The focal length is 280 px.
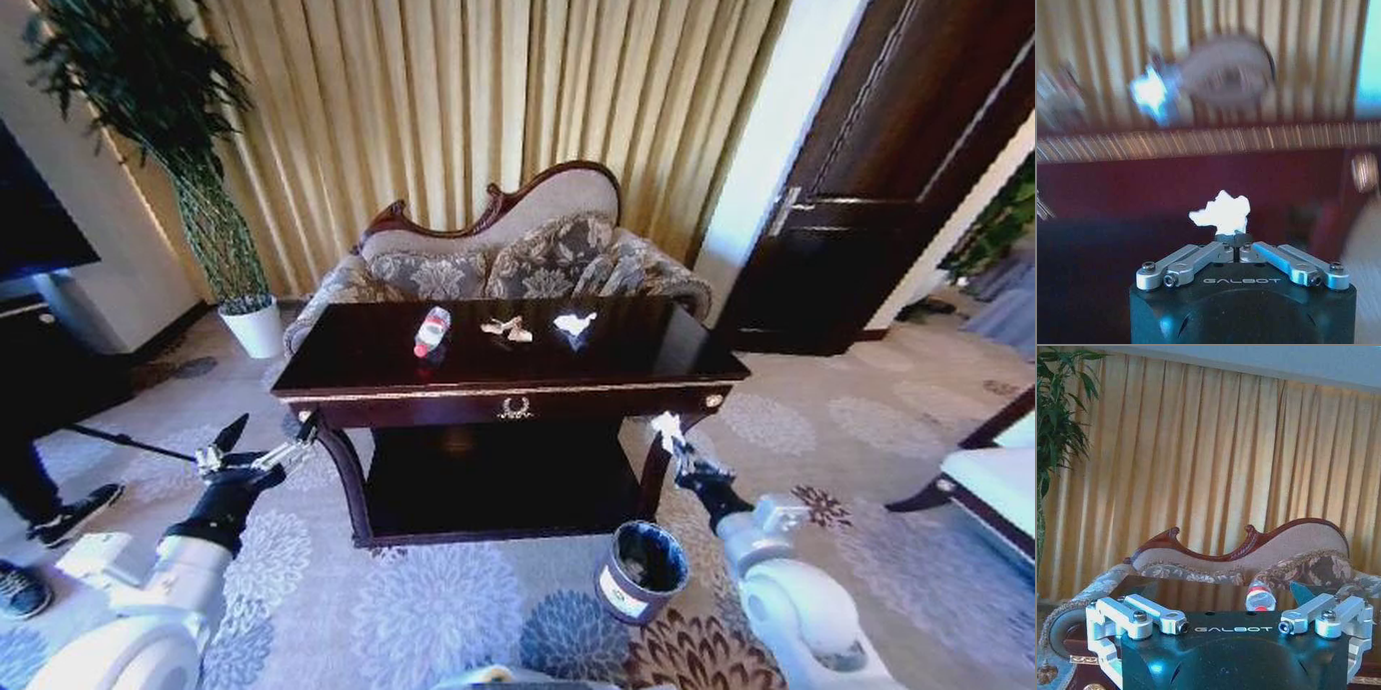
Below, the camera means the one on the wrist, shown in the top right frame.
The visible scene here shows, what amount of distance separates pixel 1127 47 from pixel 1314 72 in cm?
163.7

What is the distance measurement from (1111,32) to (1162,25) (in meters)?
0.406

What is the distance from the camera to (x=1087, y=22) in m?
2.208

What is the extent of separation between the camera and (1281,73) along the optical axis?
2499mm

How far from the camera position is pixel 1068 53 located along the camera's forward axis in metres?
2.274

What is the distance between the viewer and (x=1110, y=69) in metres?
2.345

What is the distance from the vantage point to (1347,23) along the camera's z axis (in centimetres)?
239.1

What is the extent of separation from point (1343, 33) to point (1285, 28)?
53.2 centimetres

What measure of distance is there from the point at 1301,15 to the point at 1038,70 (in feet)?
7.292

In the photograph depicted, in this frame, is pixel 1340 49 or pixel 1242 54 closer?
pixel 1242 54

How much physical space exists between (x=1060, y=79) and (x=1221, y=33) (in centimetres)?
108.3

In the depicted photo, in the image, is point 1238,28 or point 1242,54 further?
point 1238,28

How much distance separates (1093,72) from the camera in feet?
7.683

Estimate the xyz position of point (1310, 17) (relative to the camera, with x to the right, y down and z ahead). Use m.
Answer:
(0.867, -1.321, 2.353)

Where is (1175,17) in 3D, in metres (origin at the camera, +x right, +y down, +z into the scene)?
(-0.263, -1.233, 2.228)

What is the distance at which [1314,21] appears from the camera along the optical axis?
2.364 meters

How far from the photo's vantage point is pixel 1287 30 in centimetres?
237.7

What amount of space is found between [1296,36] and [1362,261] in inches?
76.77

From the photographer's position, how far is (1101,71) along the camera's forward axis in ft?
7.693

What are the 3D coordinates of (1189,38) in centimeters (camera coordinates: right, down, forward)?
(-15.7, -108.2, 227.0)
